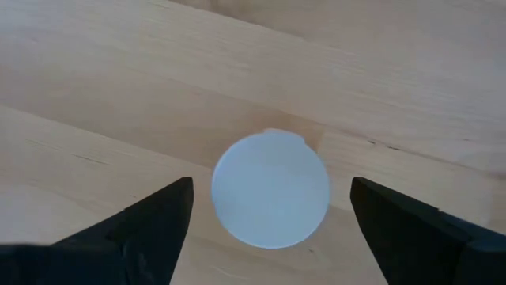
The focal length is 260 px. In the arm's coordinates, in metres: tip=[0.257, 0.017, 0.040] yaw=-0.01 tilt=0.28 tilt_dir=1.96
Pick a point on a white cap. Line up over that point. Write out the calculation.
White cap: at (269, 188)
Spot straight below the gripper: (276, 184)
Offset right in the image ≈ -0.003 m
Offset up in the image ≈ 0.002 m
Image right, in the arm's axes = (cos(yaw), sin(yaw)) = (cos(-0.01), sin(-0.01)) = (1.000, -0.010)
Image up, in the arm's axes = (-sin(yaw), cos(yaw)) = (0.010, 1.000)
Move = offset right × image right + offset up × image up = -0.003 × (1.000, -0.010) + 0.002 × (0.010, 1.000) = (-0.003, 0.002) m
Goal = tip + move = (0.257, 0.017) + (-0.003, 0.002) = (0.254, 0.019) m
Length of the move = √((-0.003)² + 0.002²) = 0.004 m
Lined up before the move (within 0.02 m)? 0.004 < 0.02, so yes
